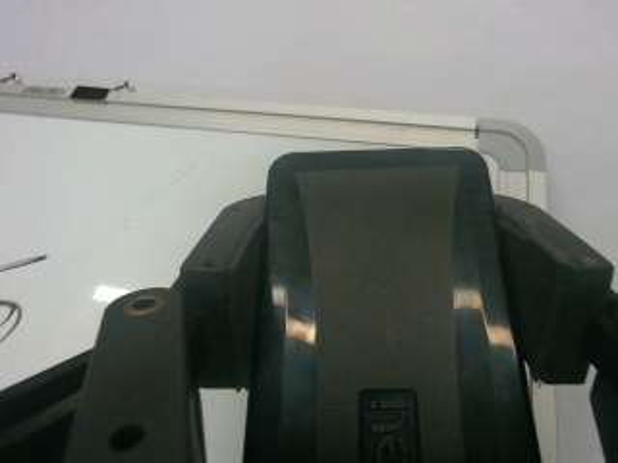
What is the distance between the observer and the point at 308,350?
2.97 inches

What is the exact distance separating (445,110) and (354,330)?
0.474 ft

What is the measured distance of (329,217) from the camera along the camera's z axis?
8.8 centimetres

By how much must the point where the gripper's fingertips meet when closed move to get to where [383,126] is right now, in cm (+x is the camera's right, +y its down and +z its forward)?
(1.3, -5.1, 6.4)

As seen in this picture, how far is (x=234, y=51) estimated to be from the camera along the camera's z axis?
22.9 centimetres

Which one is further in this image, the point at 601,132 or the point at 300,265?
the point at 601,132

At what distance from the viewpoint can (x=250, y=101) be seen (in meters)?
0.19

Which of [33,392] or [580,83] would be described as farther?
[580,83]

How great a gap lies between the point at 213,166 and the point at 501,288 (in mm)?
133

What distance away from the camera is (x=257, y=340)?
0.08m

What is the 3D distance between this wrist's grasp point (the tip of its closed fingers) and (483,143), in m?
0.08

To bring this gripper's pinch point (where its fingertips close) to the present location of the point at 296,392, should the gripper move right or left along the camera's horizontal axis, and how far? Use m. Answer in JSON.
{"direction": "left", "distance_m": 0.021}

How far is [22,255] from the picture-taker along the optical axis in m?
0.17

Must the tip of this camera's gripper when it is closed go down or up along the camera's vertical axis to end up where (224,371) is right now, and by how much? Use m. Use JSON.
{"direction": "down", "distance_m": 0.019}

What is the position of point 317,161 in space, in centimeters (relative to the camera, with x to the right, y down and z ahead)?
(0.2, -1.6, 9.6)

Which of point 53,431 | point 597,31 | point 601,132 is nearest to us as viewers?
point 53,431

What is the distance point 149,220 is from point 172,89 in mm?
83

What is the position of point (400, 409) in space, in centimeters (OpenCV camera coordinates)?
(1.5, 3.0, 6.8)

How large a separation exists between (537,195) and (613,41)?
117 millimetres

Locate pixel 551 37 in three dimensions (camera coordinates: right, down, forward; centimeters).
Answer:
(12.3, -9.9, 20.2)

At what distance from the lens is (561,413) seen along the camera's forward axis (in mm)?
120

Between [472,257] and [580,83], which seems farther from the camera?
[580,83]

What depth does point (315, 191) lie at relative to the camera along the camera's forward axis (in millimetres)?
92

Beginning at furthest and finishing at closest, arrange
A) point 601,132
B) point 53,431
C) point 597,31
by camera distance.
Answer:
point 597,31 → point 601,132 → point 53,431

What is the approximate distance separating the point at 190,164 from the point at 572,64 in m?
0.18

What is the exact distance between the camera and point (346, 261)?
0.08 meters

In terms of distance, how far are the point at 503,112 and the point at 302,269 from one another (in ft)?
0.48
